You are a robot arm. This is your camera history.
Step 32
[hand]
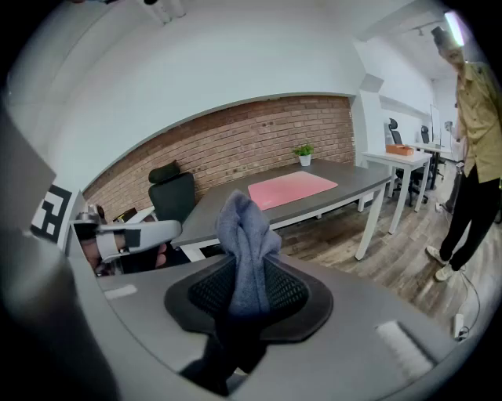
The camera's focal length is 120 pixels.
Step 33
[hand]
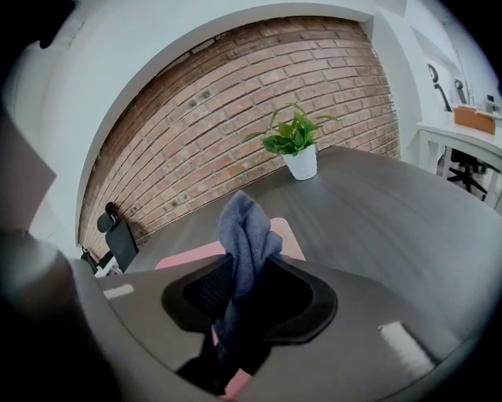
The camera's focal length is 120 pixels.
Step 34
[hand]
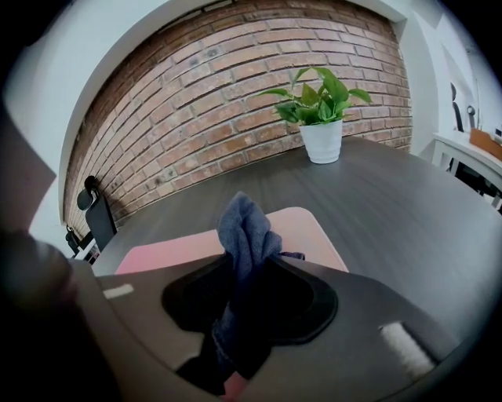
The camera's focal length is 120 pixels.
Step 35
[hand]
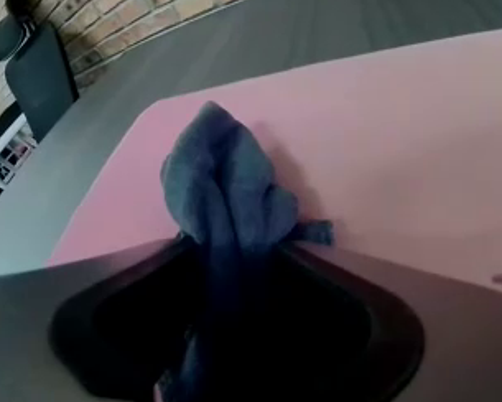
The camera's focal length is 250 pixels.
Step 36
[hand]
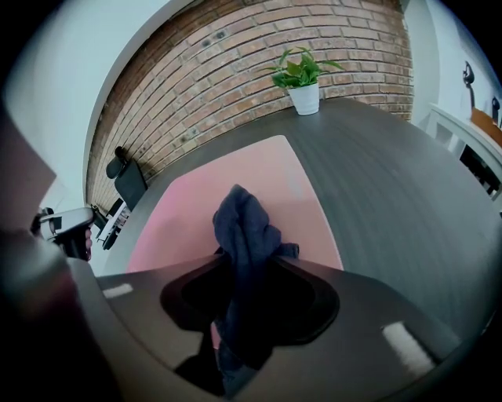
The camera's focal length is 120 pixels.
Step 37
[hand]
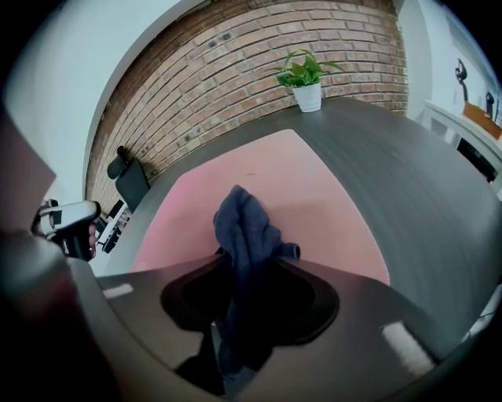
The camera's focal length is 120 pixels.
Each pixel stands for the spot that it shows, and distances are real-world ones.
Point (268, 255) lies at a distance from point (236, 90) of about 674 mm.
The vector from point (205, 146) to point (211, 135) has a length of 81 mm.
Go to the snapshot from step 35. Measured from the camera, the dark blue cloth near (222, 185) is 116 mm away.
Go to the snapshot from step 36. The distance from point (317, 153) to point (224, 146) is 348 mm.
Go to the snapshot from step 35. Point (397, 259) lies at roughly 107 mm from the camera.
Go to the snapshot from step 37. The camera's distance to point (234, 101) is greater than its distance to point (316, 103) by 165 mm.
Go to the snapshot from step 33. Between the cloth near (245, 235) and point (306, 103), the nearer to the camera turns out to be the cloth near (245, 235).
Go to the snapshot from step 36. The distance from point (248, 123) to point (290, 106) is 223 mm.
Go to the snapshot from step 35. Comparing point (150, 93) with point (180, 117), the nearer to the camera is point (180, 117).
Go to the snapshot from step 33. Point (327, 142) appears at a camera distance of 475 mm.
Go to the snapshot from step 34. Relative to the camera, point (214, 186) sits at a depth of 380 mm.
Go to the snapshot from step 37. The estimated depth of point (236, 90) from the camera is 458 mm.
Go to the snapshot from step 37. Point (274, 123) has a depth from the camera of 403 mm.
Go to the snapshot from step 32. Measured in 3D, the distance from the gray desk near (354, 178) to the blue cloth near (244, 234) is 733 mm.
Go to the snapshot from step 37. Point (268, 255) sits 100 mm from the camera.
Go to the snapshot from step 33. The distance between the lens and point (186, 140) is 468 mm.
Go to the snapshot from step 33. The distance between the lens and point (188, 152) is 492 mm.
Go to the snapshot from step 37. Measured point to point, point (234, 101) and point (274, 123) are 276 mm apart.
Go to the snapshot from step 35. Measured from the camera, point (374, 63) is 164 mm away.
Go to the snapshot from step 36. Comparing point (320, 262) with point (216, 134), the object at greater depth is point (216, 134).
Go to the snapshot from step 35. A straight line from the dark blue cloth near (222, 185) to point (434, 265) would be 100 mm long.
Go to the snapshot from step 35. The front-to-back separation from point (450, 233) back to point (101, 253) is 87 mm.
